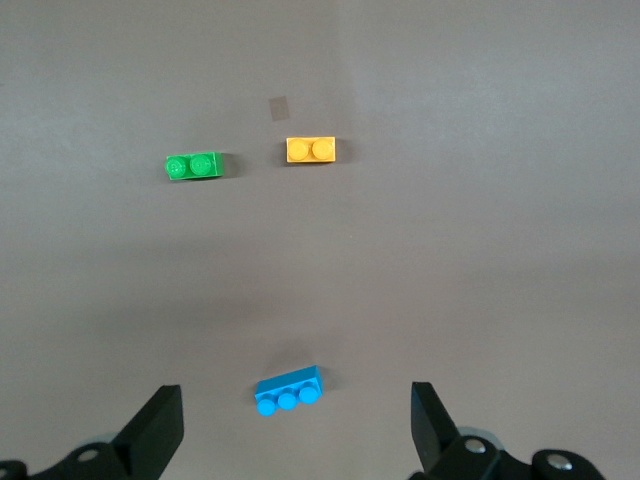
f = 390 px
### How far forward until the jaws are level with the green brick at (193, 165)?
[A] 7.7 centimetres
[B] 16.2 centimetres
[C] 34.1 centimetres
[C]

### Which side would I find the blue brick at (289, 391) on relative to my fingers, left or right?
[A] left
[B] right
[A]

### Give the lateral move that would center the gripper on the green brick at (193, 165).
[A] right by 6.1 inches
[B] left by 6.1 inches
[B]

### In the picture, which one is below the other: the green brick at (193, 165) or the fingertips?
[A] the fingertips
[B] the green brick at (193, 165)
[A]

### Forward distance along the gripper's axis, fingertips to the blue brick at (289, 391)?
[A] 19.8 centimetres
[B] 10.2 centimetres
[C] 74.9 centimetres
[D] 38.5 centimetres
[D]

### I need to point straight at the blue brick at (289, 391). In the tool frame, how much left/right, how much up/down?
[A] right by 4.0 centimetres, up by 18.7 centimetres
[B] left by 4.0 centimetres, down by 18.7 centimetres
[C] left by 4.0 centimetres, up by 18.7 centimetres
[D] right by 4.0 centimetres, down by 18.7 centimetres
[B]

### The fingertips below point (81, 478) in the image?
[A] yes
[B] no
[B]

